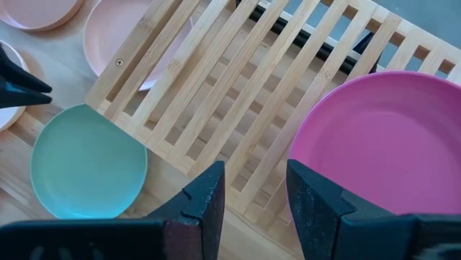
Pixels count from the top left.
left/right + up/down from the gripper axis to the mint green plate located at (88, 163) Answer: You'd move 27.0 centimeters left and 14.3 centimeters down.
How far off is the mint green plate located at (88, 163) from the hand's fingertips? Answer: My estimate: 40.6 centimeters.
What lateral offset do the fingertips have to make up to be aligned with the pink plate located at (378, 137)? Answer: Just about 12.4 centimeters right.
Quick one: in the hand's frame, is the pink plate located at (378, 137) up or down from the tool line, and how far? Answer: Move 2.7 centimeters down.
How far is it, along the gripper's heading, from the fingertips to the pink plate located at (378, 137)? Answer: Estimated 10.7 centimeters.
